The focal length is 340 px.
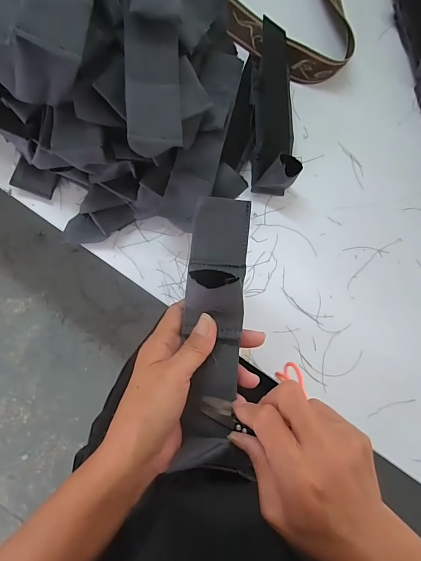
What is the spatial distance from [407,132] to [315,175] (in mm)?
137

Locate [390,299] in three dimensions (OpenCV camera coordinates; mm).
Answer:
(216, 22, 409)

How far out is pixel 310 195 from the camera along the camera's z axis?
0.41 metres

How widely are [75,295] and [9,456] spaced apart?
58.0 cm

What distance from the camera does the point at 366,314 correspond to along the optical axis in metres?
0.40

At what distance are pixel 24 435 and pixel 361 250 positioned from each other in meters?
1.22

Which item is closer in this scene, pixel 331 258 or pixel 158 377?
pixel 158 377

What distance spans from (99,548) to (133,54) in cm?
36.9

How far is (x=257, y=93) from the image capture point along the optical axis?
15.04 inches

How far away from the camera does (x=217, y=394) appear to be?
25.3 cm

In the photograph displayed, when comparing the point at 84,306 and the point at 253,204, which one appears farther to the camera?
the point at 84,306

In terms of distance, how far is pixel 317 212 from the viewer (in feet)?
1.34

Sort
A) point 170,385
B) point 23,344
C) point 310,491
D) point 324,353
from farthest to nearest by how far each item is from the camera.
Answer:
point 23,344
point 324,353
point 170,385
point 310,491

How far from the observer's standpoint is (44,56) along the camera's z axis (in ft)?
0.81

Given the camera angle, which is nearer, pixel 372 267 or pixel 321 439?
pixel 321 439

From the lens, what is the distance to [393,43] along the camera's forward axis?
438 mm

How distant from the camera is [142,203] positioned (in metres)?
0.37

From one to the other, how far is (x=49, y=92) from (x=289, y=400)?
292 mm

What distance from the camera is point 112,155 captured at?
0.32 metres

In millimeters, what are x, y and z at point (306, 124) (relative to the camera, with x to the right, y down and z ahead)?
(120, -194, 419)

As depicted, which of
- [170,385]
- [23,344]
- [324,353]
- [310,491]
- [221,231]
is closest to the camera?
[310,491]

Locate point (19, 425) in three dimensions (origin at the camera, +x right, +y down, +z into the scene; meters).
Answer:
(-0.636, 0.482, 1.130)

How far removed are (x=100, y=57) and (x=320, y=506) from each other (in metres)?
0.36
